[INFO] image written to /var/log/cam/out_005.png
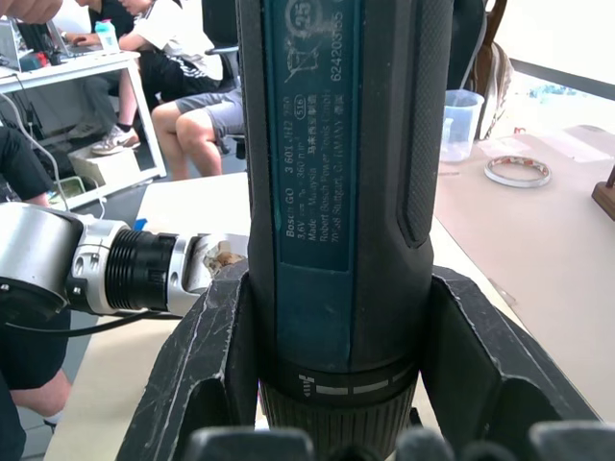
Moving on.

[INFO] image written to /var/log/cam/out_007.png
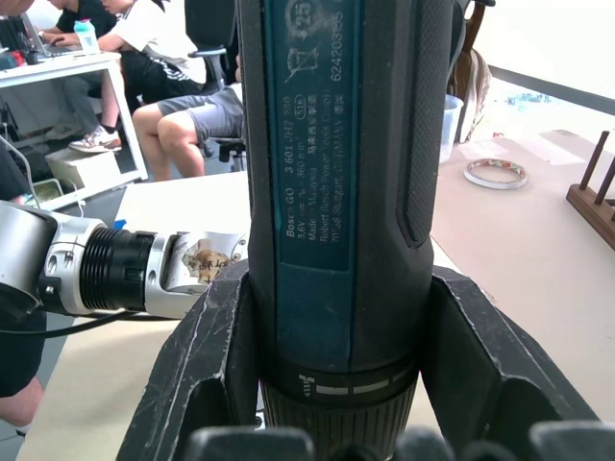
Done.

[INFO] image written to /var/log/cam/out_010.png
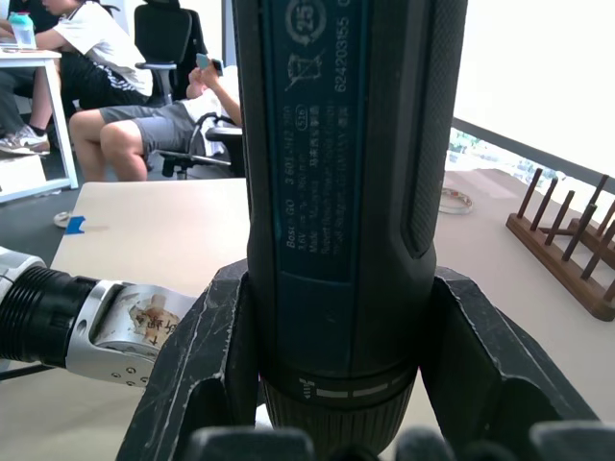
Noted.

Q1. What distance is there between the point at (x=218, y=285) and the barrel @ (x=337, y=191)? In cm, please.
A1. 3.4 centimetres

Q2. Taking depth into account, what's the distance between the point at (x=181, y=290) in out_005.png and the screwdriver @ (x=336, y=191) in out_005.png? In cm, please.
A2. 23.0 centimetres

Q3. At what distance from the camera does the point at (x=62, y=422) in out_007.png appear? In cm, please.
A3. 27.8 centimetres

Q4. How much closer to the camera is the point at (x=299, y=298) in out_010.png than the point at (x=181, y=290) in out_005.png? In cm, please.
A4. 19.6 centimetres

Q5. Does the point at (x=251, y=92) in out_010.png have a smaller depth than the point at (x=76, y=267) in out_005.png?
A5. yes

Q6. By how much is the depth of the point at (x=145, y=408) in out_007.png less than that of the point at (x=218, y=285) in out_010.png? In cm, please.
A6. 2.1 centimetres

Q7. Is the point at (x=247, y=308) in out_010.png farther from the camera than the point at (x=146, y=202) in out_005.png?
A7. no

